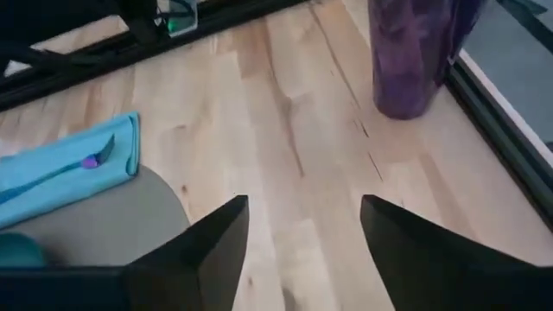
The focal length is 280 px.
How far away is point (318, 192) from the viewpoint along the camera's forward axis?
0.29 meters

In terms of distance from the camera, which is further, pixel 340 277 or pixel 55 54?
pixel 55 54

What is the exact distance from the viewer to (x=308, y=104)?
35.0cm

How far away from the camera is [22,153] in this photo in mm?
431

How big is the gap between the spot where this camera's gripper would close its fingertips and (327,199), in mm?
181

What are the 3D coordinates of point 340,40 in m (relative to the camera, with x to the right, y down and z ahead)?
(0.086, -0.164, 0.390)

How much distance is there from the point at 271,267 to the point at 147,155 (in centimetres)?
22.9

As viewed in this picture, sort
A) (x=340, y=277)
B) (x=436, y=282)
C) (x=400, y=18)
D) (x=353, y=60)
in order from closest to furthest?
(x=436, y=282) < (x=400, y=18) < (x=340, y=277) < (x=353, y=60)

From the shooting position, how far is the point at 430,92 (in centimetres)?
27.6

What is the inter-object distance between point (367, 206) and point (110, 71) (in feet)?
1.77

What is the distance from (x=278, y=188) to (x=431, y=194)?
15.0cm

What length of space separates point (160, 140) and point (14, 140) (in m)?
0.29

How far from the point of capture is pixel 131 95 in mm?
445

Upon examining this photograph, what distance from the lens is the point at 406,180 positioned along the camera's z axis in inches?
10.79

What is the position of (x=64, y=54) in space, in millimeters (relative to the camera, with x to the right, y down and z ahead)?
(-366, -175, 473)

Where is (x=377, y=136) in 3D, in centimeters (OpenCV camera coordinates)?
(10.8, -2.2, 30.5)

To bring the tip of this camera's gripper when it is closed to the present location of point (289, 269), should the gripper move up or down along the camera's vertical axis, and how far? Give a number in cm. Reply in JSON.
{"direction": "down", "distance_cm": 8.6}

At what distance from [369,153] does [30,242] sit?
39.5cm

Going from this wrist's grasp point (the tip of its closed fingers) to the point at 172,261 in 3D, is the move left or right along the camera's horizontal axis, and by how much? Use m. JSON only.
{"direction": "left", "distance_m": 0.032}

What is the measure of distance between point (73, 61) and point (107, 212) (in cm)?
30.5

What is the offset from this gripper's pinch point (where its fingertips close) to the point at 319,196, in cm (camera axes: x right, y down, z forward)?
(3.1, 2.2, 17.9)

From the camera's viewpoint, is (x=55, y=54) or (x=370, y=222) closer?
(x=370, y=222)

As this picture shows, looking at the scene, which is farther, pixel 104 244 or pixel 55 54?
pixel 55 54

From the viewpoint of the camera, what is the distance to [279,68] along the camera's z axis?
1.284 ft

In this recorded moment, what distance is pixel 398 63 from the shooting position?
25.0 centimetres

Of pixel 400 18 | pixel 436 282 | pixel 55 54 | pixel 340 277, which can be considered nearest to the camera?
pixel 436 282

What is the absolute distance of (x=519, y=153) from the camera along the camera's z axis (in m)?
0.25
